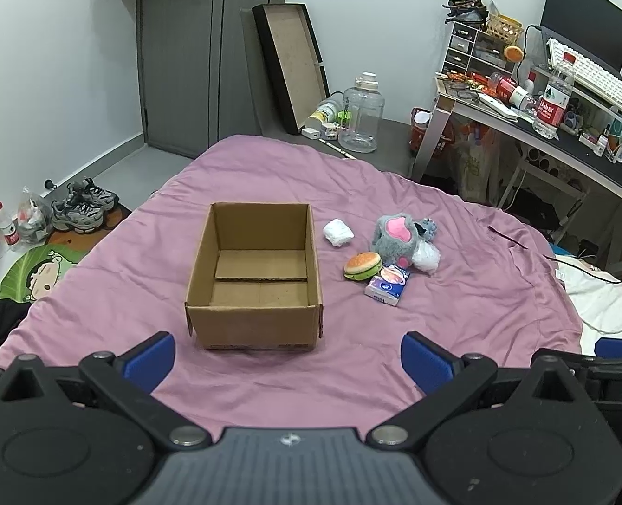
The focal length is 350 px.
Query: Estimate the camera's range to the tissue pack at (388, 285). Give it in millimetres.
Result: 504 millimetres.
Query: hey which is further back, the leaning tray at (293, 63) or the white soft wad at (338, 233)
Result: The leaning tray.
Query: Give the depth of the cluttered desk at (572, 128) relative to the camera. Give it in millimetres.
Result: 805 millimetres.
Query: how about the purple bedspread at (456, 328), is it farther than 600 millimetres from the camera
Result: No.
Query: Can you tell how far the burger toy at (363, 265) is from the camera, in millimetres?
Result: 518 millimetres.
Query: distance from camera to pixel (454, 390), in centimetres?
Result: 7.6 centimetres.
